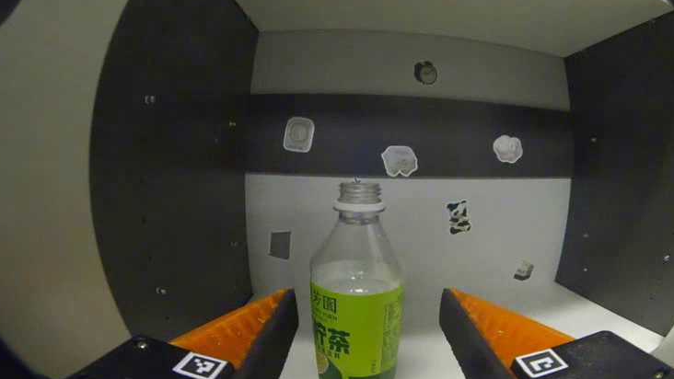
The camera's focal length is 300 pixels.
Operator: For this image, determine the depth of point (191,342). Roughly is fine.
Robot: 9 cm
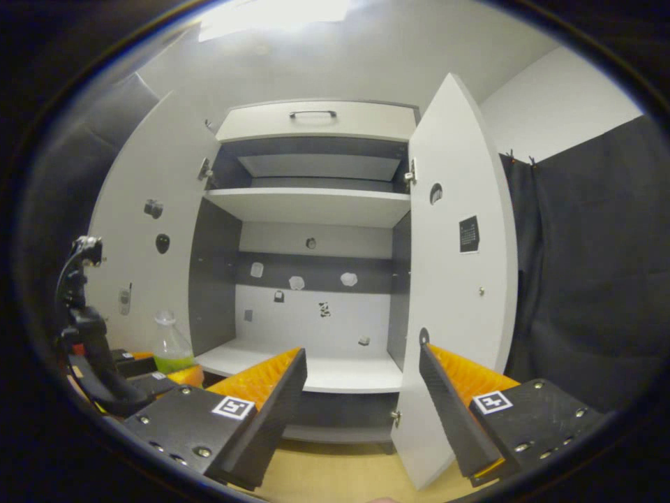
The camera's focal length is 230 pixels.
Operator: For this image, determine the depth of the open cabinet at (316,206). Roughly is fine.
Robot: 54 cm
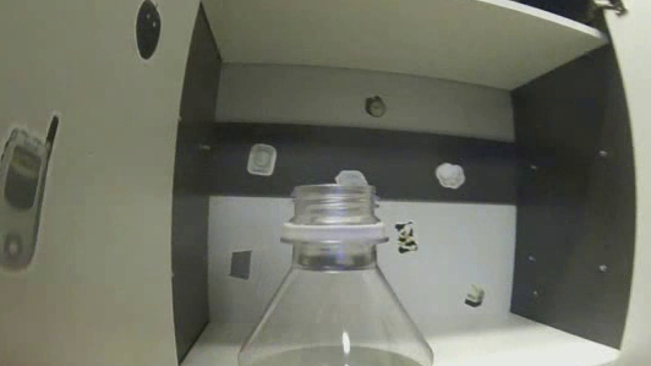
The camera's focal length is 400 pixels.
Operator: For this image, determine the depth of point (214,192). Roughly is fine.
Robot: 52 cm
